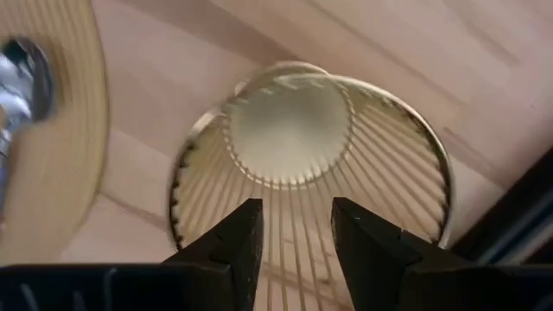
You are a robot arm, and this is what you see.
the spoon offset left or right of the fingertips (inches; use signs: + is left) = 6
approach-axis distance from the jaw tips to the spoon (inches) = 2
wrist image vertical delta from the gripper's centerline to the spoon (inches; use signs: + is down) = -1
